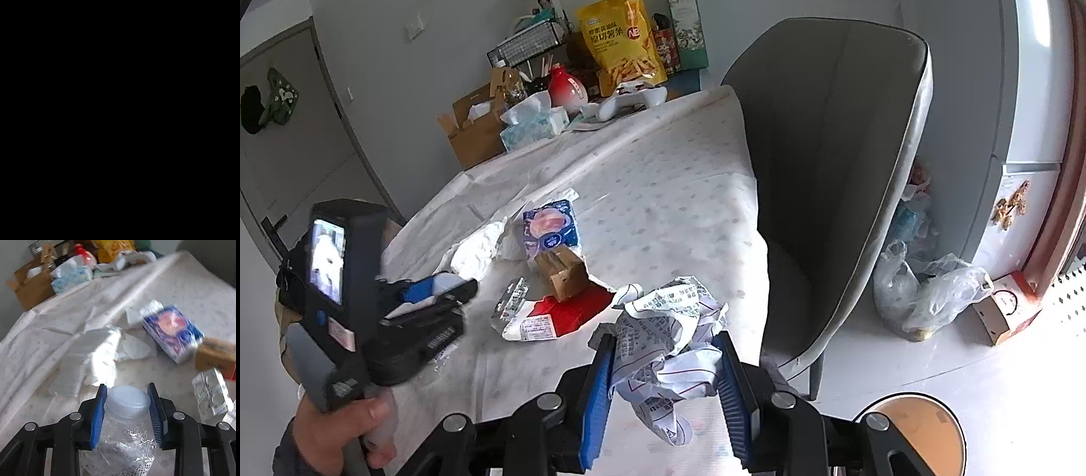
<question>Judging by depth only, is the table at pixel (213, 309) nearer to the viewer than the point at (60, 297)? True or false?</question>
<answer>True</answer>
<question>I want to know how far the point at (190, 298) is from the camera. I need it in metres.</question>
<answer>0.253</answer>
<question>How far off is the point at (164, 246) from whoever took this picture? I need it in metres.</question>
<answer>0.754</answer>
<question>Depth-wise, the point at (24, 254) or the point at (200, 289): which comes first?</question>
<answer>point at (200, 289)</answer>
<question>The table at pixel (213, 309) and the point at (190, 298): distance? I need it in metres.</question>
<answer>0.056</answer>
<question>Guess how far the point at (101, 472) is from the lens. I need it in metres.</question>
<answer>0.113</answer>
